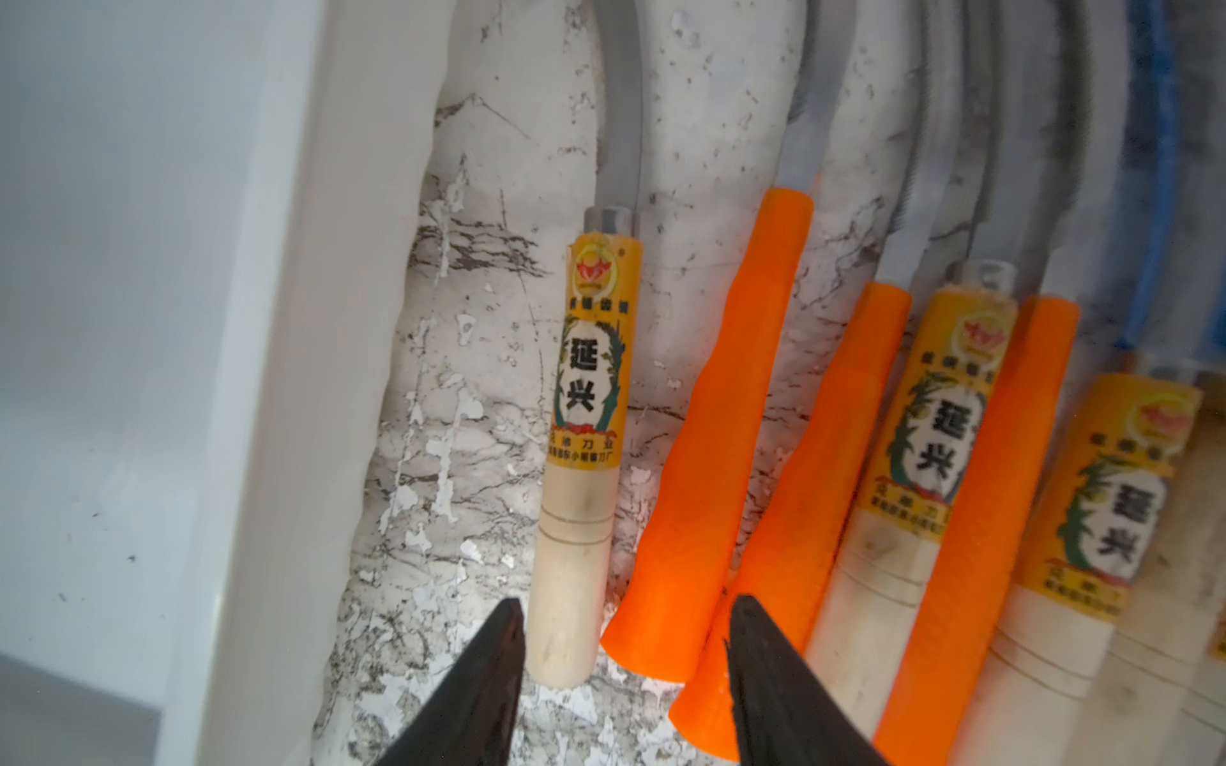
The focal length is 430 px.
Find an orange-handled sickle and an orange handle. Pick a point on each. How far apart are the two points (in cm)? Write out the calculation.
Orange-handled sickle: pixel (968, 586), depth: about 12.3 cm
Orange handle: pixel (661, 620), depth: about 12.8 cm
Gap in the image plane: about 8.8 cm
Depth gap = 12.8 - 12.3 = 0.5 cm
Total distance = sqrt(gap in the image plane^2 + depth gap^2) = sqrt(8.8^2 + 0.5^2) = 8.8 cm
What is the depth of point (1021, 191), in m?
0.128
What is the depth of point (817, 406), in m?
0.133
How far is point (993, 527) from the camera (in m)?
0.123
